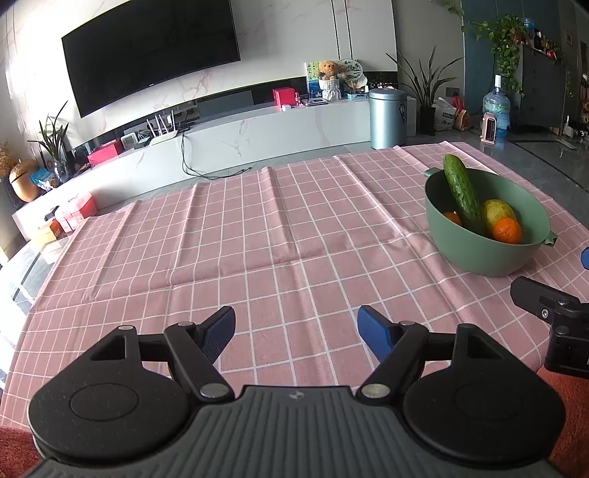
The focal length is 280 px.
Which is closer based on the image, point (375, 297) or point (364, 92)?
point (375, 297)

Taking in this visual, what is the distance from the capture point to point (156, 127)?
1.633 m

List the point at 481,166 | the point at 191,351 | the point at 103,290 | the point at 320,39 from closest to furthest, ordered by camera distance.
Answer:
the point at 191,351, the point at 103,290, the point at 481,166, the point at 320,39

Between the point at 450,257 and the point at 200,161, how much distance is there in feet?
5.547

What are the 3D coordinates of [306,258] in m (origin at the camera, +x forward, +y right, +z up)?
(0.382, 0.015, -0.017)

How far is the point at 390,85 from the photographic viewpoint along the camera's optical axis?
182.3 cm

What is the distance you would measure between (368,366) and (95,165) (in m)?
2.152

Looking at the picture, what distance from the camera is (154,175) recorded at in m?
1.642

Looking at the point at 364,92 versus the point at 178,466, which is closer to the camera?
the point at 178,466

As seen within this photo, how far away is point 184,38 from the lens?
125.6cm

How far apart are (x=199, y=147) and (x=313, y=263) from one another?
155.1 cm

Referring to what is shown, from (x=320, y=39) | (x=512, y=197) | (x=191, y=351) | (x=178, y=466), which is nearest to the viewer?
(x=178, y=466)

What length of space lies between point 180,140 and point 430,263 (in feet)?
5.496

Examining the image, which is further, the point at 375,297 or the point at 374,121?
the point at 374,121

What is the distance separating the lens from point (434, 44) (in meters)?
1.620

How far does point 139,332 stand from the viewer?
1.018ft

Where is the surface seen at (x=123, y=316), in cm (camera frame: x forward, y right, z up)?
(33.3, -25.1, -10.3)

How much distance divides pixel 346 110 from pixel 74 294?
5.907ft

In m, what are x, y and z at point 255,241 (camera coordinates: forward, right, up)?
(0.427, -0.063, 0.007)

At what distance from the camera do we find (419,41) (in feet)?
5.253

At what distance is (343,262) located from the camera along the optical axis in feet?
1.200

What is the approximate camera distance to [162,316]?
329 mm

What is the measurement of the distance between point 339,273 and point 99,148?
208.8 centimetres
